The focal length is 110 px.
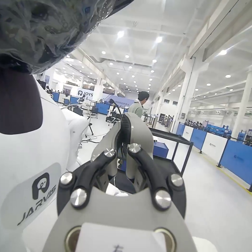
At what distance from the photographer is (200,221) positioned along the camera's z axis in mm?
1695

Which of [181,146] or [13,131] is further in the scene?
[181,146]

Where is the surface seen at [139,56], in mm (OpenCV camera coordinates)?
(678, -3439, 5344)

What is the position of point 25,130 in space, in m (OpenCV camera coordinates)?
(-0.138, 0.006, 0.140)

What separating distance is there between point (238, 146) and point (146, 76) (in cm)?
505.8

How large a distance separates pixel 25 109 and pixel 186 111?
5465 millimetres

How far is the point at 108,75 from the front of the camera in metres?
6.363

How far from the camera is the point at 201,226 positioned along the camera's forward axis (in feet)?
5.308

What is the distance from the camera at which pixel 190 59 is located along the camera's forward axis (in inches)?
177.35

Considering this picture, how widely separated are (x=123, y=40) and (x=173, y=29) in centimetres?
194.5

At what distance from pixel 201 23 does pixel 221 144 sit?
3.997 meters

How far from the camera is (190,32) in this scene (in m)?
3.666

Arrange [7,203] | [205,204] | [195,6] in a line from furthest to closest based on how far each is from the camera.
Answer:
[195,6] > [205,204] > [7,203]

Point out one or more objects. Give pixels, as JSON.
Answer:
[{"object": "zip tie", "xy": [113, 102]}]

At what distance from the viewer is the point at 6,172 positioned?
0.357 feet

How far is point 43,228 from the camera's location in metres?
0.915

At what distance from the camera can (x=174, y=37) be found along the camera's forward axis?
4022 mm

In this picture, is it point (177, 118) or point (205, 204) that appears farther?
point (177, 118)
